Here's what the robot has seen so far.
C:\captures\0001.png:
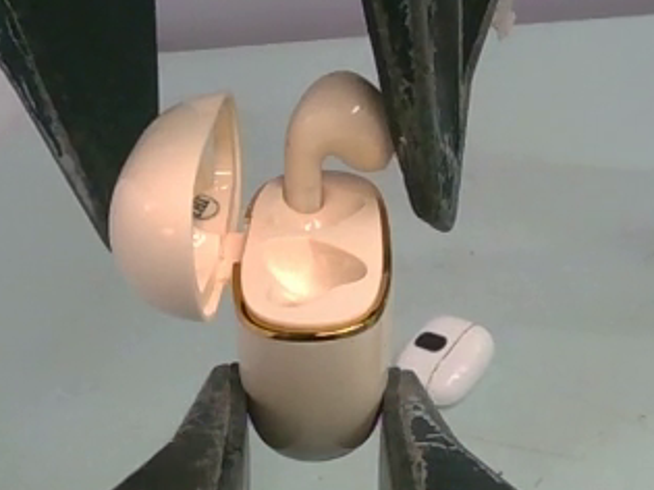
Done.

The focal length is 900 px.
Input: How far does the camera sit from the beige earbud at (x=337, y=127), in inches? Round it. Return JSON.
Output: {"answer_in": 6}
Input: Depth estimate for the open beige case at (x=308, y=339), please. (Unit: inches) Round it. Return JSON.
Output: {"answer_in": 5}
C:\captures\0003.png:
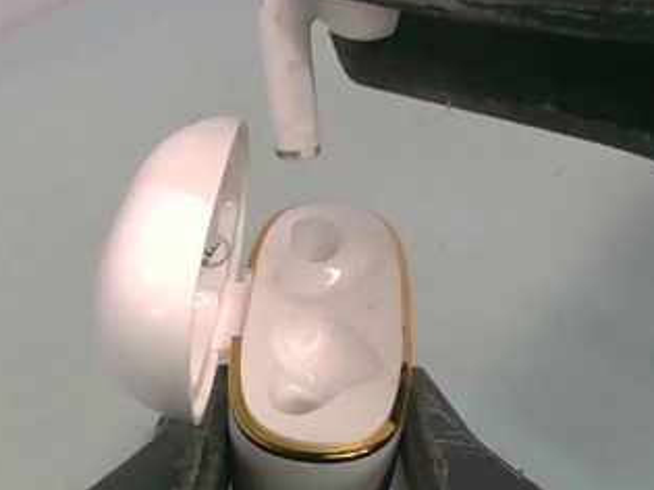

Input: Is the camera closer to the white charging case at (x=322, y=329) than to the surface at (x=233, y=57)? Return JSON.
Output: {"answer": true}
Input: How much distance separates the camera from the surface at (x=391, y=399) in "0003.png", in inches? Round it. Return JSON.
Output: {"answer_in": 4}
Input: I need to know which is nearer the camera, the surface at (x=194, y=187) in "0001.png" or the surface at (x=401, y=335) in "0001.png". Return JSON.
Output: {"answer": "surface at (x=194, y=187) in \"0001.png\""}
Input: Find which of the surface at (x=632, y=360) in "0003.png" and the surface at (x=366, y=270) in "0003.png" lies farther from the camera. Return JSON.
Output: {"answer": "surface at (x=632, y=360) in \"0003.png\""}
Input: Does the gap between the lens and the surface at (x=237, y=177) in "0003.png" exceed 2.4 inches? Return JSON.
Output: {"answer": true}
